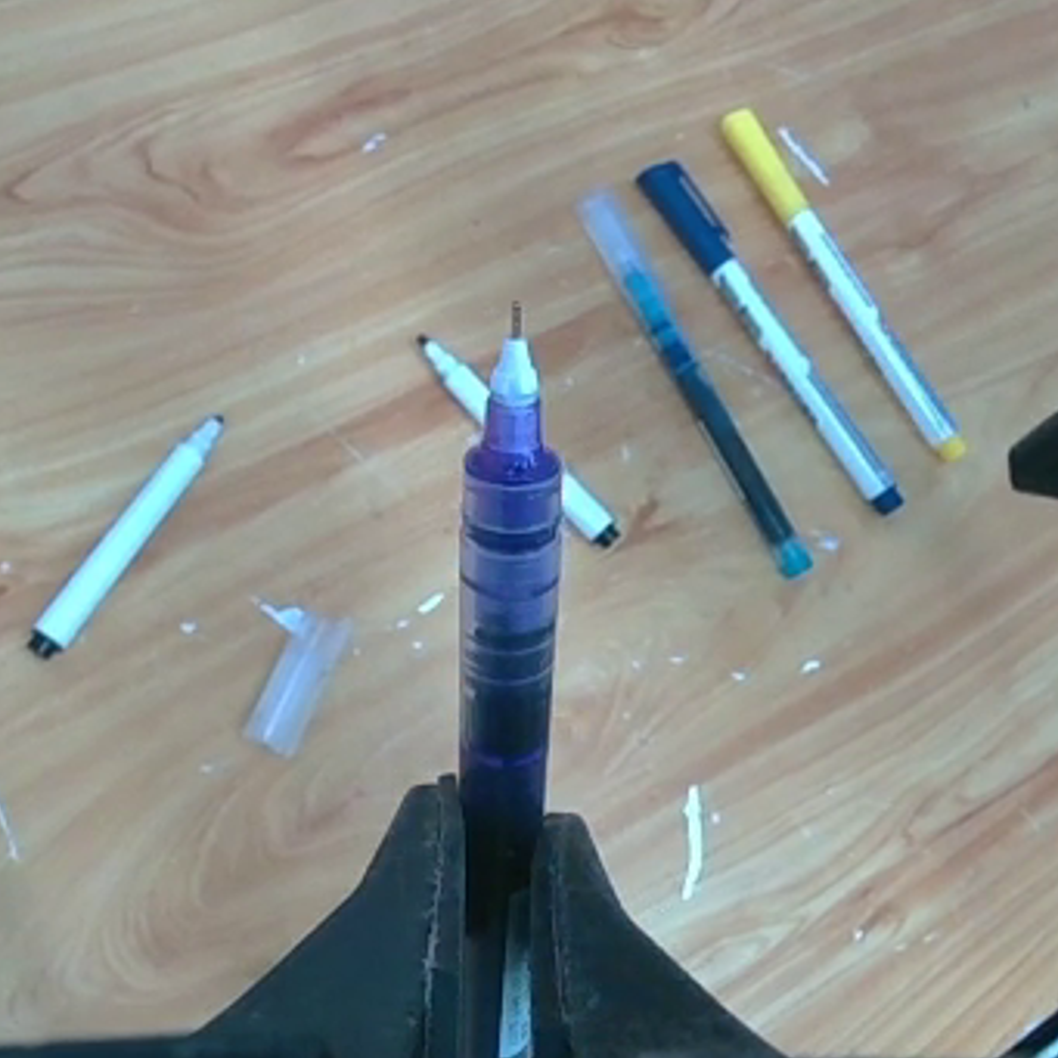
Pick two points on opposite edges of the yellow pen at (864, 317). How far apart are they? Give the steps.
Actual size ~ 14.2 cm
Endpoints: (731, 112), (955, 458)
Size in pixels = sqrt((955 - 731)**2 + (458 - 112)**2) = 412 px
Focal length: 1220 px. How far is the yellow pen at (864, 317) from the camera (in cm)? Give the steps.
Distance from the camera = focal length * actual size / size in pixels = 1220 * 14.2 / 412 = 42.0 cm
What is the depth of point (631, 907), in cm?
35.9
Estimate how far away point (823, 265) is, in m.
0.414
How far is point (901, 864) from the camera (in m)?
0.386
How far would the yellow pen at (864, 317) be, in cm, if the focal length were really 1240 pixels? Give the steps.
Distance from the camera = focal length * actual size / size in pixels = 1240 * 14.2 / 412 = 42.7 cm
